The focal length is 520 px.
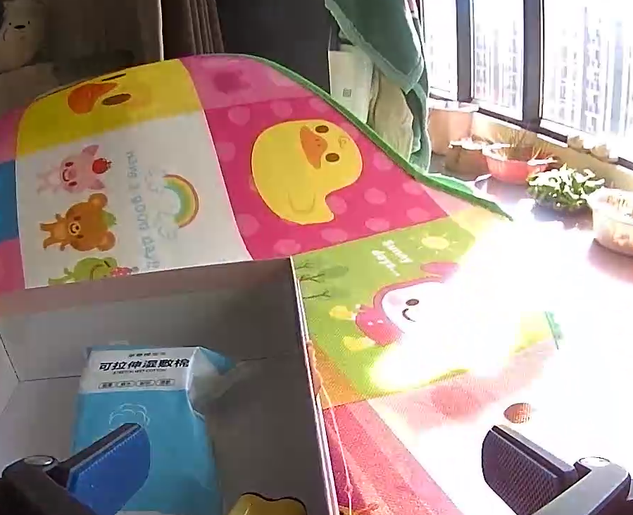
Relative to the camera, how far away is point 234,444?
247 millimetres

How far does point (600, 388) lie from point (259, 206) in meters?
0.338

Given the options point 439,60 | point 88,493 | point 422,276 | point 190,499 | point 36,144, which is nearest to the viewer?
point 88,493

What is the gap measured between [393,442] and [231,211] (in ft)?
0.969

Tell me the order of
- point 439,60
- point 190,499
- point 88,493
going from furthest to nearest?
point 439,60 > point 190,499 > point 88,493

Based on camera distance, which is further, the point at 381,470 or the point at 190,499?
the point at 381,470

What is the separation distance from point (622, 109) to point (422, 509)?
231.4 centimetres

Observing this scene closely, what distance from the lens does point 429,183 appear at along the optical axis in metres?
0.551

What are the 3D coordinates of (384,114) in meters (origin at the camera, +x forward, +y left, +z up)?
(1.515, -0.202, 0.427)

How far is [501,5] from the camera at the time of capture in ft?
8.488

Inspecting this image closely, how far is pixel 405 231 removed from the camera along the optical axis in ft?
1.603

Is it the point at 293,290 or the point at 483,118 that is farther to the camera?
the point at 483,118

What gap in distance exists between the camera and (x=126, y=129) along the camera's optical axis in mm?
496

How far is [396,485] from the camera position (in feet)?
0.743

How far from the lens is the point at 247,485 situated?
0.222 metres

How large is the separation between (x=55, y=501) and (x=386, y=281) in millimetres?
360

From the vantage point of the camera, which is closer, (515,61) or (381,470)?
(381,470)

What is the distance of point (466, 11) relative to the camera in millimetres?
2912

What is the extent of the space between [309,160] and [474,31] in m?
2.916

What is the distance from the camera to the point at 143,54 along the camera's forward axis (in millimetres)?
787

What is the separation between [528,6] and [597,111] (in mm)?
667

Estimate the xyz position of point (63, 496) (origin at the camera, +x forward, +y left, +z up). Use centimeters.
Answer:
(7.2, 4.2, -3.8)

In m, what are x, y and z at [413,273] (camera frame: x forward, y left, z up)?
(0.426, -0.080, -0.013)
